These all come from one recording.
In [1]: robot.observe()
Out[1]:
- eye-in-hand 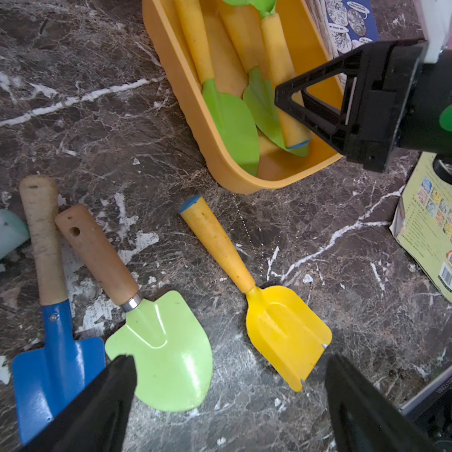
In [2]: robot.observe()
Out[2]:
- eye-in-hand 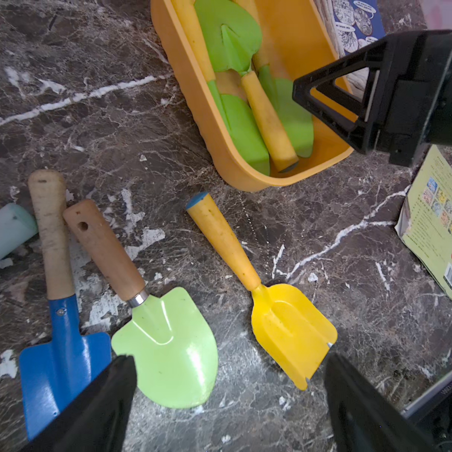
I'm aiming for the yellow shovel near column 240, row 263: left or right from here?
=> Right
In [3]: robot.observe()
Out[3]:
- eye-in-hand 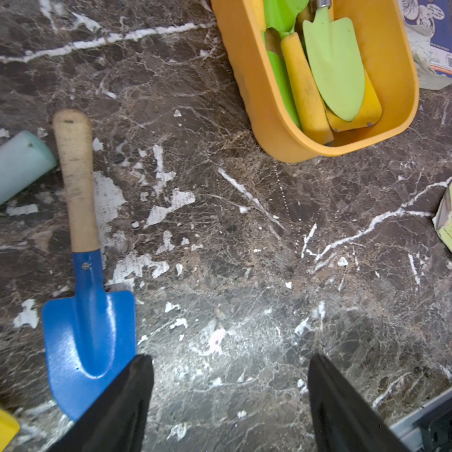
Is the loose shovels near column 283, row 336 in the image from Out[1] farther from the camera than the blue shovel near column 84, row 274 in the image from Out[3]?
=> Yep
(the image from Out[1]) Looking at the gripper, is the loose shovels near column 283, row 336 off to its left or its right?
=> Right
